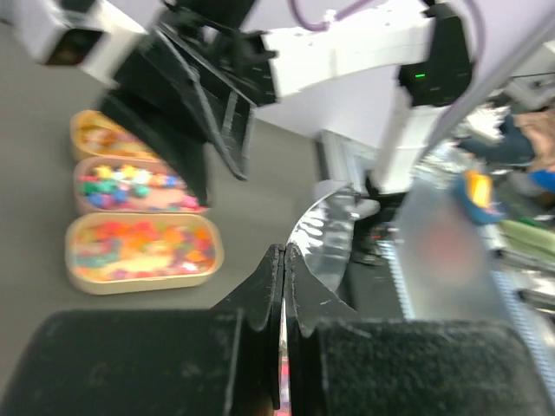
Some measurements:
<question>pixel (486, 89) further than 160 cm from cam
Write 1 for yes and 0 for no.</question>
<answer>0</answer>
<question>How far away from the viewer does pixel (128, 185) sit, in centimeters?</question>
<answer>Depth: 51.4 cm.</answer>
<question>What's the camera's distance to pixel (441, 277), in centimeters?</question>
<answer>76.1 cm from the camera.</answer>
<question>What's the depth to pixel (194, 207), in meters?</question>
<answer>Somewhere near 0.554 m.</answer>
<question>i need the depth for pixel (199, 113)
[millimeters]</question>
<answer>Looks like 258 mm.</answer>
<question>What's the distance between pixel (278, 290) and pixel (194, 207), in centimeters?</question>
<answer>It's about 48.3 cm.</answer>
